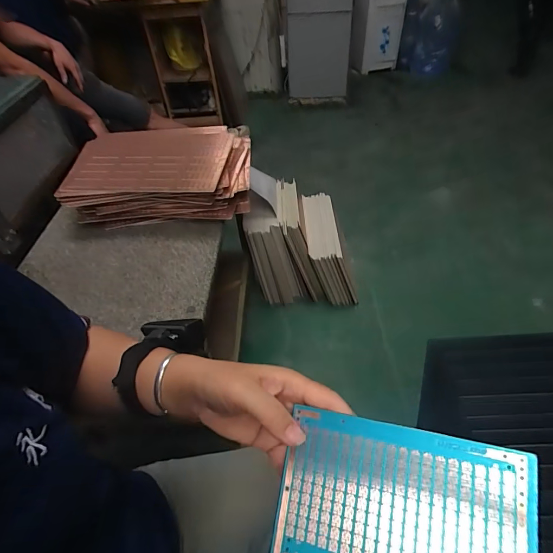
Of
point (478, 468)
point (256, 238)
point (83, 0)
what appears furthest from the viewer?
point (83, 0)

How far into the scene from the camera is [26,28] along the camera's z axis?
1.218 m

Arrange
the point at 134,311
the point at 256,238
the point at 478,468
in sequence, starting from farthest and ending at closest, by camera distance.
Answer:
the point at 256,238 → the point at 134,311 → the point at 478,468

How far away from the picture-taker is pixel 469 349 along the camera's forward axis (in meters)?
0.453

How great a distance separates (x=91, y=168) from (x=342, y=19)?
1868 millimetres

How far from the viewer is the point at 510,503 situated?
222 mm

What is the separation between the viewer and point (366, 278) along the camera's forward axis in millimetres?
1478

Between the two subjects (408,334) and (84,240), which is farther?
(408,334)

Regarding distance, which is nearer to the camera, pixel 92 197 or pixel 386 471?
pixel 386 471

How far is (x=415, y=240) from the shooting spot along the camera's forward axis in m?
1.504

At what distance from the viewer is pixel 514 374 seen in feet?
1.408

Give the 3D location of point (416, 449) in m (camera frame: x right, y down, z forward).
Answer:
(0.093, 0.115, 0.247)

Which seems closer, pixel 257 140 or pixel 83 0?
pixel 83 0

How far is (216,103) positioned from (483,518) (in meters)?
2.139

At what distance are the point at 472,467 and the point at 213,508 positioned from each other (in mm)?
367

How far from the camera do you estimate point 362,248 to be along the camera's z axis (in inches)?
59.81

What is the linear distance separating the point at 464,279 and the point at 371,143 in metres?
0.898

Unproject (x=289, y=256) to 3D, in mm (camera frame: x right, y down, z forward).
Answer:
(42, -65, 1189)

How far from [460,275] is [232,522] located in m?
1.285

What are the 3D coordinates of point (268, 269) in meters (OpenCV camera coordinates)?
(-0.025, -0.024, 1.202)

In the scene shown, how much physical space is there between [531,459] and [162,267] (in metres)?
0.655

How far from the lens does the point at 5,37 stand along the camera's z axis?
1.211 meters

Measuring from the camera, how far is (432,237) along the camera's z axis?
1.494 metres
